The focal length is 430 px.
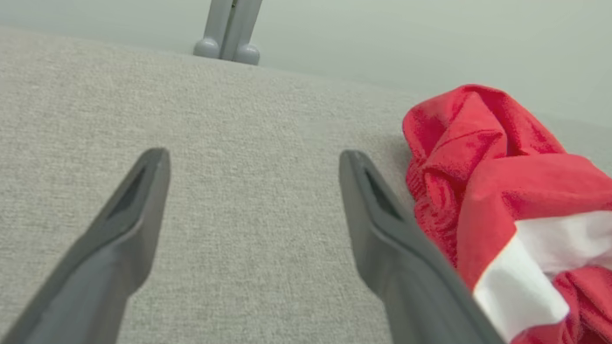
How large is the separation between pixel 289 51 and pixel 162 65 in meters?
0.410

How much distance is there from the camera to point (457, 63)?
0.827m

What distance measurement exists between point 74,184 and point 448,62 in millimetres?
749

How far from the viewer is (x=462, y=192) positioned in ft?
0.848

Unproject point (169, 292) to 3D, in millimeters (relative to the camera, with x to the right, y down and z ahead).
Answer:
(-61, 54, 189)

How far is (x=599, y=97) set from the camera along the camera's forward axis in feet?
3.288

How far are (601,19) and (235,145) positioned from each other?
0.860 meters

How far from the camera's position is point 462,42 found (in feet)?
2.606

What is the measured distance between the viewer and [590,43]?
2.886 ft

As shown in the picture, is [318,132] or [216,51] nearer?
[318,132]

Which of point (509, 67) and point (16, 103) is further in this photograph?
point (509, 67)

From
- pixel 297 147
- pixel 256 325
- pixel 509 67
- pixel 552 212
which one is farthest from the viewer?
pixel 509 67

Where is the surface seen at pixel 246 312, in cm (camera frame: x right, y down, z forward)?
(-2.7, 6.4, 19.8)

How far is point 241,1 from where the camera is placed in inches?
24.86

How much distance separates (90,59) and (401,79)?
2.035 feet

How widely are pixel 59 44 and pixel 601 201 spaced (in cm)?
35.9

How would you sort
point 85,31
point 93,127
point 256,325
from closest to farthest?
point 256,325 → point 93,127 → point 85,31

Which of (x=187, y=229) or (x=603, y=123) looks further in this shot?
(x=603, y=123)

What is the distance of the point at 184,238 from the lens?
212 mm

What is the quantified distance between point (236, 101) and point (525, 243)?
20.6 cm

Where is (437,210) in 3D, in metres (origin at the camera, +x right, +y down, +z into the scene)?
(0.074, 0.021, 0.260)

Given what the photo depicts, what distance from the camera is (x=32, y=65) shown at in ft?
0.890

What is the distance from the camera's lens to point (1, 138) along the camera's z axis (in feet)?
0.699
